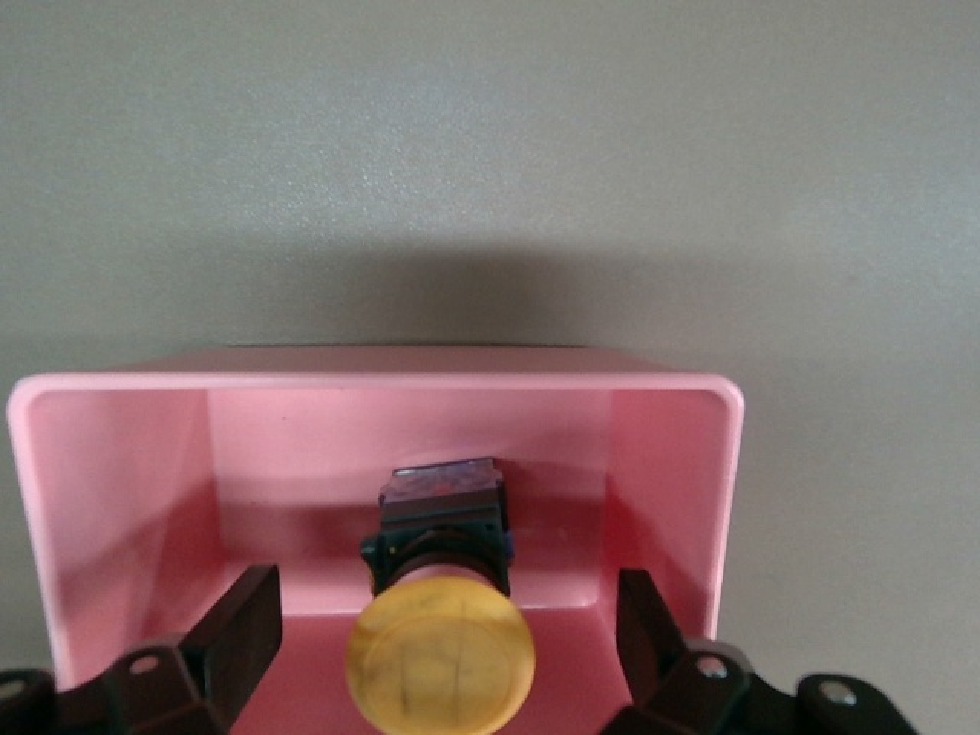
Input: Need depth of the yellow button from the camera. Measure in cm.
Output: 11.4 centimeters
Input: How far should you strafe to line up with the pink bin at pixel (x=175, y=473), in cm?
Output: 7.6 centimeters to the left
Input: Please tell me how far I should go up or down in the tool frame to center on the pink bin. Measure in cm.
Output: 3.1 centimeters up
